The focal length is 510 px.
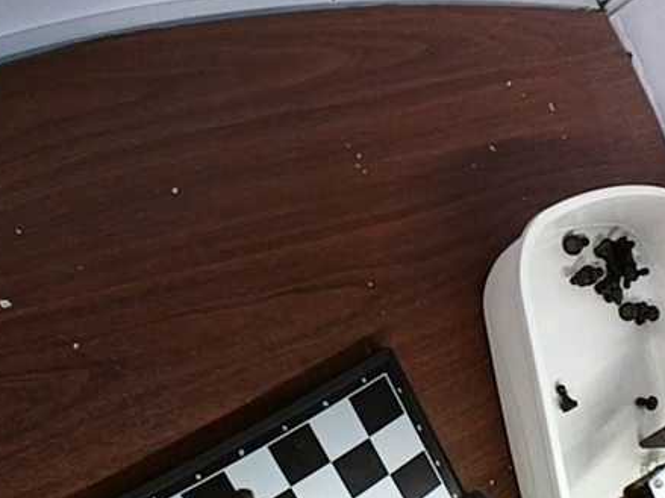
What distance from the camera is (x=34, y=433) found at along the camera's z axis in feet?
0.885

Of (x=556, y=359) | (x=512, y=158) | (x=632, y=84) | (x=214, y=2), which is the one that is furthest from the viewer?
(x=632, y=84)

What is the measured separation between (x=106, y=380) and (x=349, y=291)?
0.584 feet

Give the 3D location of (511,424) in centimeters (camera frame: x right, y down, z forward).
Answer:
(13.7, 13.6, 36.2)

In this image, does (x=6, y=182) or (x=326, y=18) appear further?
(x=326, y=18)

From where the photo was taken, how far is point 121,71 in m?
0.343

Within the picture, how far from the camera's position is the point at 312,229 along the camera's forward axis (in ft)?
1.200

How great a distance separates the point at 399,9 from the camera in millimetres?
448

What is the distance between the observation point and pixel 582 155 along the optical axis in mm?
491

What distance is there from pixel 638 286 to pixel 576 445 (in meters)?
0.186

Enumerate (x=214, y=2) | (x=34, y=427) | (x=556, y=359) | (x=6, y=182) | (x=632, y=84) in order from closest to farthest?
1. (x=34, y=427)
2. (x=6, y=182)
3. (x=214, y=2)
4. (x=556, y=359)
5. (x=632, y=84)

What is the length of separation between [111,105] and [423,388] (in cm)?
30.9

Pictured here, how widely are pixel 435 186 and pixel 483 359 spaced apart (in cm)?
14.6

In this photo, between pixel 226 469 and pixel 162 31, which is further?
pixel 162 31

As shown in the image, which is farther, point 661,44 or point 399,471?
point 661,44

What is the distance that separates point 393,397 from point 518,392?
92mm

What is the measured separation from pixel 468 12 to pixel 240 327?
15.37 inches

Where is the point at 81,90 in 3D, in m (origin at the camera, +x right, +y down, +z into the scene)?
(-0.183, -0.115, 0.329)

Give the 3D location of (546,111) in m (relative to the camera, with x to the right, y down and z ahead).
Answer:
(0.221, -0.144, 0.486)

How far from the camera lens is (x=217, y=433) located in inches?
12.23

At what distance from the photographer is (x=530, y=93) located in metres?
0.484

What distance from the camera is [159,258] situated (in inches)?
12.77

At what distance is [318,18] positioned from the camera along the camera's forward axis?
0.413 m
